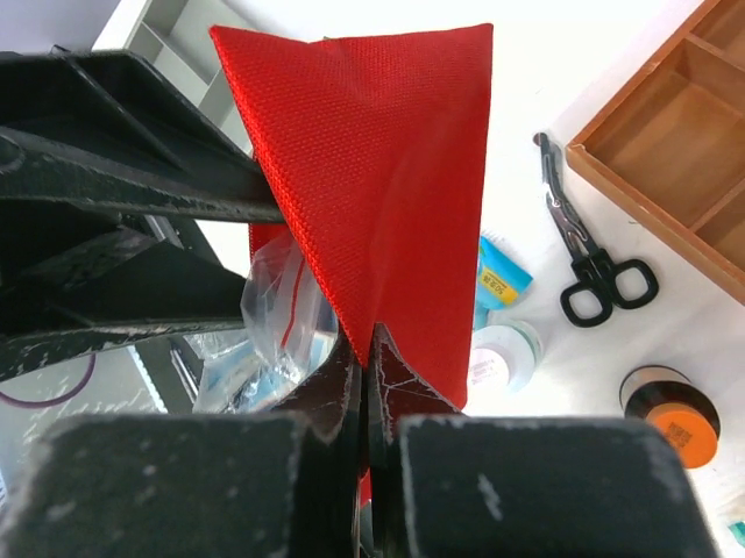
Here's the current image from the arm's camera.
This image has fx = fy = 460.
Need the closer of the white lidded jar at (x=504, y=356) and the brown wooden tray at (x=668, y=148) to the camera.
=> The white lidded jar.
